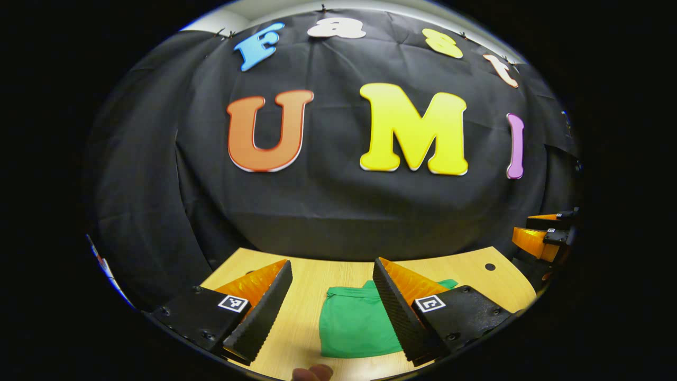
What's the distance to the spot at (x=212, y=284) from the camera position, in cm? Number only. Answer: 32.8
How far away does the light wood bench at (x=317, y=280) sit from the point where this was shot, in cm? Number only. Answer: 43.2
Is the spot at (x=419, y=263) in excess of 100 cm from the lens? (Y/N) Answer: N
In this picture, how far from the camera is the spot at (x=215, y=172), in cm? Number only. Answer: 46.5
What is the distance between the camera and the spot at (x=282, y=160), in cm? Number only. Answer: 45.8
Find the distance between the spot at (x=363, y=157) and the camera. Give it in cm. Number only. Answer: 43.5
